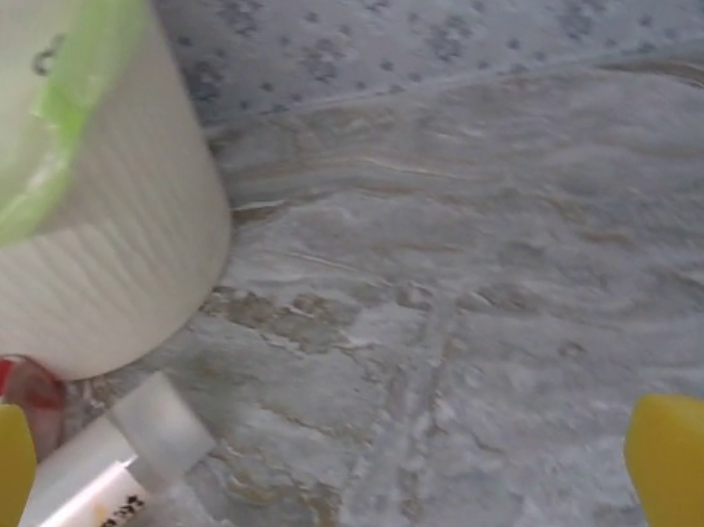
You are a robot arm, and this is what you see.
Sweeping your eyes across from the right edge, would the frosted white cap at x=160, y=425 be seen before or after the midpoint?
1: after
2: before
1
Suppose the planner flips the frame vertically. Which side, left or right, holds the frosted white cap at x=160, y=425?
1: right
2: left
2
